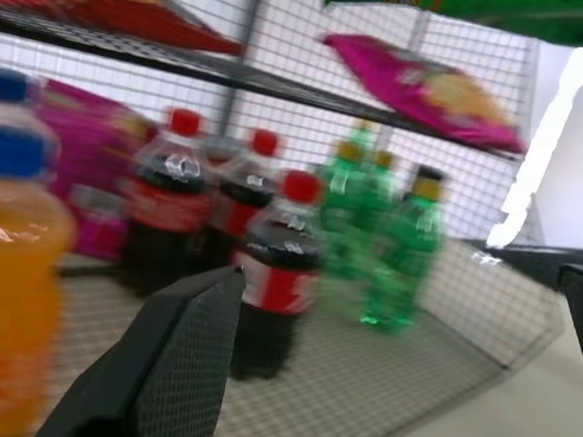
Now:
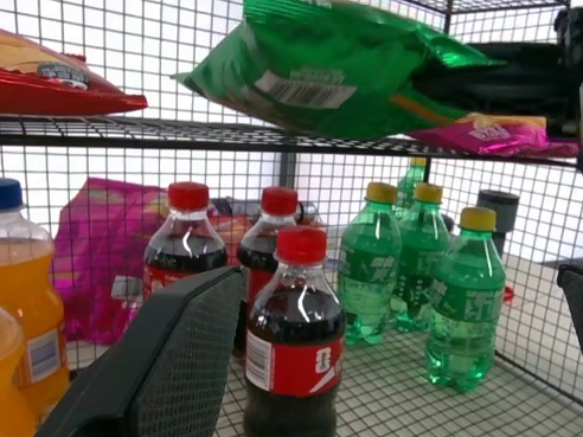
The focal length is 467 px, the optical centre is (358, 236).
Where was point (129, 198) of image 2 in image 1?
[89, 107]
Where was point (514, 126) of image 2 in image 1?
[478, 120]
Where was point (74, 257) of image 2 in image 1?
hidden
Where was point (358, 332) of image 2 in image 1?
hidden
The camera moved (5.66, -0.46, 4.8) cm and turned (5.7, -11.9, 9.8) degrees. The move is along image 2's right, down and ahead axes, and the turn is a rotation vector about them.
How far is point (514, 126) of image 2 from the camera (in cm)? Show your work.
In image 1: (478, 120)
Lens distortion: small
Without the rotation = (478, 120) rotated by (-5.7, 11.9, -9.8) degrees = (565, 133)
Disparity in x = 565 − 514 = 51 px
Pixels from centre = 565 − 358 = 207 px
Depth = (focal length × move right − pixels from centre × move ahead) / disparity = (467 × 5.66 − 207 × 4.8) / 51 = (2643.22 − 993.6) / 51 = 1649.62 / 51 = 32.3 cm
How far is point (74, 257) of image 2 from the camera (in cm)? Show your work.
In image 1: hidden, so can't triangulate
Depth ≈ 41.8 cm
